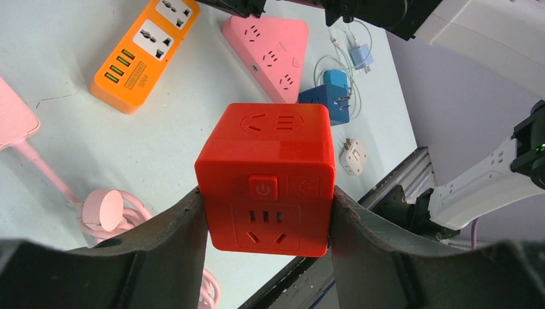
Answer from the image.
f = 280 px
> In a Cartesian frame with y pointing up over the image, would subtracting the y of the red cube adapter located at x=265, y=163 from the y of the orange power strip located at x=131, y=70 give a positive or negative number?
Positive.
> Of the two sideways gaps around the orange power strip, is the gap to the left border the larger one?
No.
> Which way, left or right in the image, would the orange power strip be shoved if the red cube adapter were pushed straight into it?
Left.
> With a depth crop keeping only points closer than some threshold, which of the red cube adapter or the pink triangular socket block located at x=267, y=40 could be kept while the other is removed?
The red cube adapter.
> If you slide a card upward over the picture from the bottom, which of the orange power strip or the red cube adapter disappears sooner?
The red cube adapter.
> When painting this scene from back to front, would the pink triangular socket block located at x=267, y=40 be painted before the red cube adapter?
Yes.
